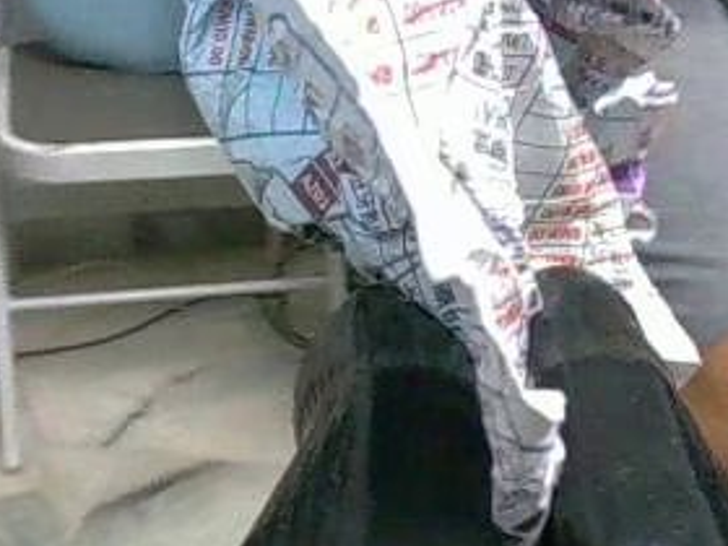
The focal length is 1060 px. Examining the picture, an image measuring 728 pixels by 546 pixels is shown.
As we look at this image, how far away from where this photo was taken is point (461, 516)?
0.061m

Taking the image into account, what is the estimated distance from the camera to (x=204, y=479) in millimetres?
1207

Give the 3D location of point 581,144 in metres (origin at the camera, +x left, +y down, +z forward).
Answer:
(-0.021, -0.013, 0.104)

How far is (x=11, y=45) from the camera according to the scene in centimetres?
126.9

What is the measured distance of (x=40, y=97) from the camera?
1158 mm

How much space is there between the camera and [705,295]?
56.5 cm

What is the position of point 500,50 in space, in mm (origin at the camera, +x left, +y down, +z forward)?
(-12, -19, 89)

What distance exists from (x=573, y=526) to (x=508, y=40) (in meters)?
0.045

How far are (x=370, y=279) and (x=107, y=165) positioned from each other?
3.361 feet

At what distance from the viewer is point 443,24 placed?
8.5 centimetres

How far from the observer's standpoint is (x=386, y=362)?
0.226ft

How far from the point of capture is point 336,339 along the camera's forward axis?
0.078m
